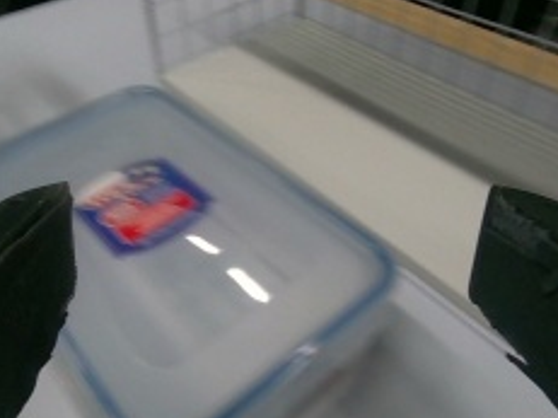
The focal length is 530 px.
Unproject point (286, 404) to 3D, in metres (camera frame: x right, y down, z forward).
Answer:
(0.002, 0.087, 0.237)

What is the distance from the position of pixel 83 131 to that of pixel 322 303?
0.730 ft

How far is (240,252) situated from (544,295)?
22.5 centimetres

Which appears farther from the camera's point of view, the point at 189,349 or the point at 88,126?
the point at 88,126

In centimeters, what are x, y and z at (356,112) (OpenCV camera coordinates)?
(5.3, -6.8, 37.5)

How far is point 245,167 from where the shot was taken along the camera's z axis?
352 millimetres

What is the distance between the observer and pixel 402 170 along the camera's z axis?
0.330 m

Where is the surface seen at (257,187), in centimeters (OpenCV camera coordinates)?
(-1.5, -1.4, 33.8)

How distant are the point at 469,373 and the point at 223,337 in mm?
115

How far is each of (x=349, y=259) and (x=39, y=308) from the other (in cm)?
23.0

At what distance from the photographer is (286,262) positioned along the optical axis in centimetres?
29.6

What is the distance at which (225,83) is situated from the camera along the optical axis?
0.404 metres

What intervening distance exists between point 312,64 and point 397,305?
0.223m

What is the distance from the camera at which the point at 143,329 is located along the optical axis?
26.1 centimetres

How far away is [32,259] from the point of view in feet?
0.255

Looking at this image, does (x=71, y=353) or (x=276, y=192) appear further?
(x=276, y=192)

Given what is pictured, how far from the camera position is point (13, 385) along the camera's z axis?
74 mm

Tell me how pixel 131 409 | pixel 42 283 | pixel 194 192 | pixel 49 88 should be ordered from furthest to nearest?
pixel 49 88 > pixel 194 192 > pixel 131 409 > pixel 42 283

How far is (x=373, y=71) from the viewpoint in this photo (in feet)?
1.362

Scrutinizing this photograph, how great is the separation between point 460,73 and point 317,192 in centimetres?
18.7

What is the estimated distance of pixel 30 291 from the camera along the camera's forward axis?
0.254ft

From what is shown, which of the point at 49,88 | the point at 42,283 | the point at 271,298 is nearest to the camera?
the point at 42,283

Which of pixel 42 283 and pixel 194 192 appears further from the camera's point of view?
pixel 194 192
